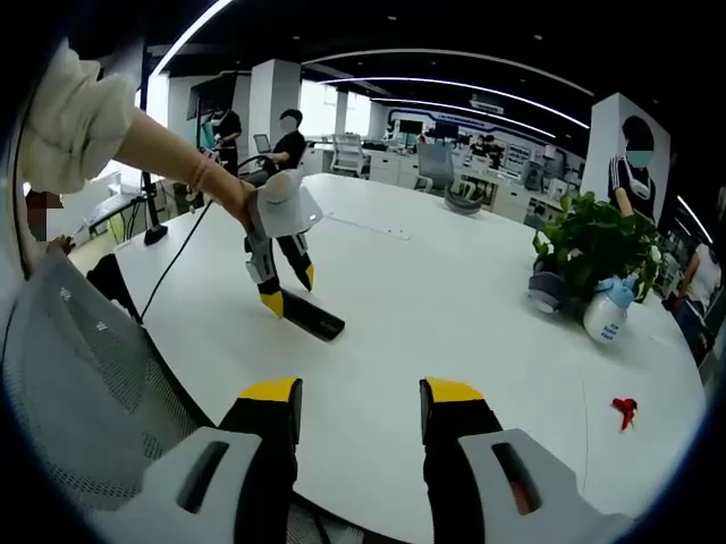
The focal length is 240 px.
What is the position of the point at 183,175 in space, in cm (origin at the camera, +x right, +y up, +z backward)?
(-22.2, 12.1, -21.7)

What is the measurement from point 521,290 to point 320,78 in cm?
564.5

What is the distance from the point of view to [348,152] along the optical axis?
292.3cm

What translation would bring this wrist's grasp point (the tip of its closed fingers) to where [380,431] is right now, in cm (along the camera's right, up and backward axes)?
(1.0, -11.5, -8.4)

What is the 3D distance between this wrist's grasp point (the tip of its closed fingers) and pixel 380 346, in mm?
196

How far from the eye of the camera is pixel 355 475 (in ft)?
0.547

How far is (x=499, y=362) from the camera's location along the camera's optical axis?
0.957 ft

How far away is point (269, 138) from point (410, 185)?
2594mm

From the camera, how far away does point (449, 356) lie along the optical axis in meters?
0.304

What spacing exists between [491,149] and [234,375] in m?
5.951

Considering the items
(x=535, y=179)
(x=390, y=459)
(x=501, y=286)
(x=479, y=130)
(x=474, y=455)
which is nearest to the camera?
(x=474, y=455)

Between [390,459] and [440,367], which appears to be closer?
[390,459]

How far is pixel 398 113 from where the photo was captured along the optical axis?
4.926 m

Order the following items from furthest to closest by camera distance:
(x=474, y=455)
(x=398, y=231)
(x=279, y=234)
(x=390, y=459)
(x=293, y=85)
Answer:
(x=293, y=85) > (x=398, y=231) > (x=279, y=234) > (x=390, y=459) > (x=474, y=455)

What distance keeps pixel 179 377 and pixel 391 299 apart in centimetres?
35.4

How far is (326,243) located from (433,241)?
0.939 ft

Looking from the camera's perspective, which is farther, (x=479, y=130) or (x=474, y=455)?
(x=479, y=130)

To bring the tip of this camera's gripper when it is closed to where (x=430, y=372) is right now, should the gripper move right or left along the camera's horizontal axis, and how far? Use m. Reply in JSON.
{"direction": "right", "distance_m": 0.079}

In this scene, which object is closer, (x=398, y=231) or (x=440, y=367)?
(x=440, y=367)

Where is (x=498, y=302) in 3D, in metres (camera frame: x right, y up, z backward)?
(0.273, -0.061, -0.414)

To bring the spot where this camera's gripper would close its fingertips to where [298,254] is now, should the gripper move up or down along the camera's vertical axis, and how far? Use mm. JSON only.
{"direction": "up", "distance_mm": 81}

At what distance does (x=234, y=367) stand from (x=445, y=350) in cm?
28.9

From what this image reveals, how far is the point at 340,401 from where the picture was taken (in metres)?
0.240

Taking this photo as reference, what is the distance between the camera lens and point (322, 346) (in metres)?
0.308

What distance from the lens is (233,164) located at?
200.6cm

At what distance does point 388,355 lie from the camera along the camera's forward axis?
0.304m

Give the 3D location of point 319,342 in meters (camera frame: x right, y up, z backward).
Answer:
(-0.057, -0.098, -0.313)
